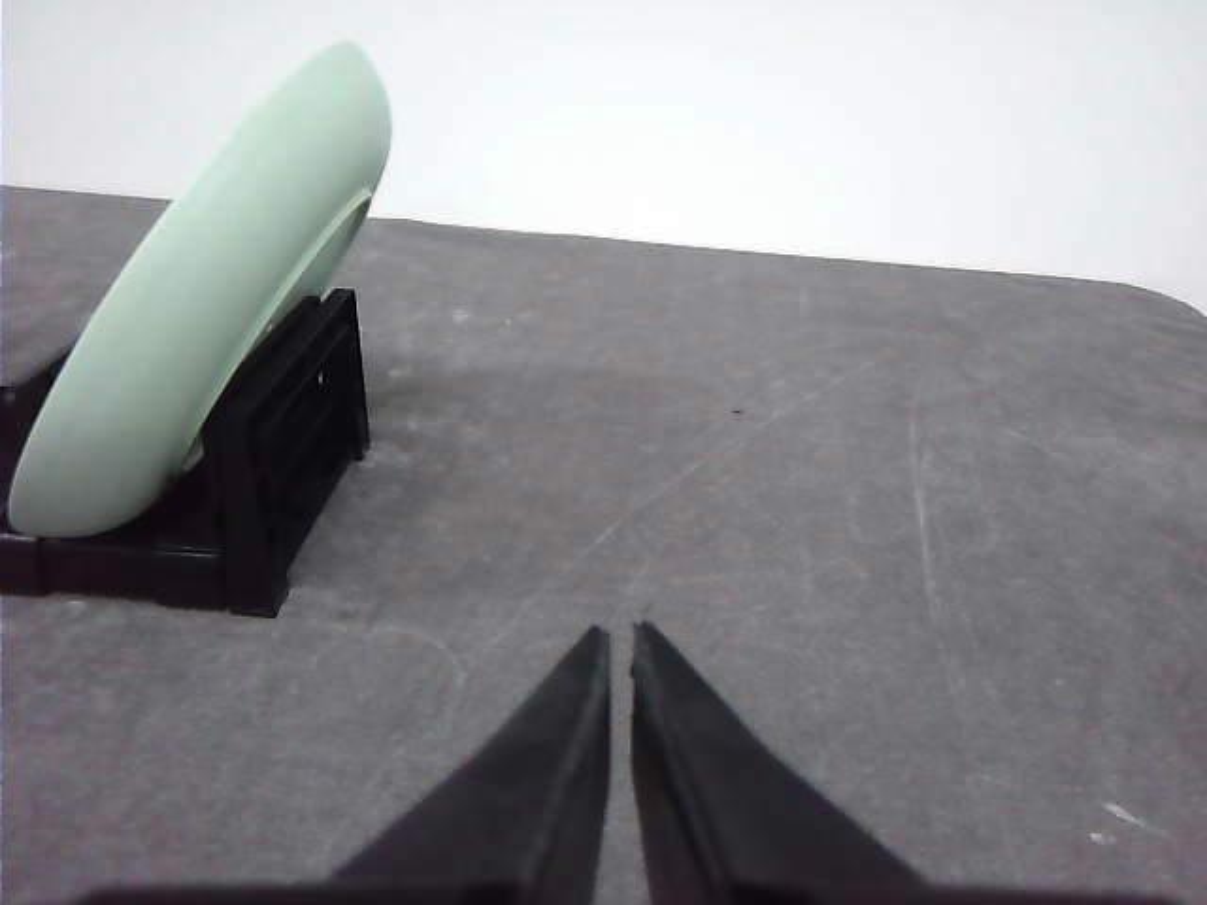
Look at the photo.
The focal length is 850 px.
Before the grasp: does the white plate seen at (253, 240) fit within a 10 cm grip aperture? yep
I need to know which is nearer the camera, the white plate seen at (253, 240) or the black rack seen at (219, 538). the white plate
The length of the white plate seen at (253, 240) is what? 17.3 cm
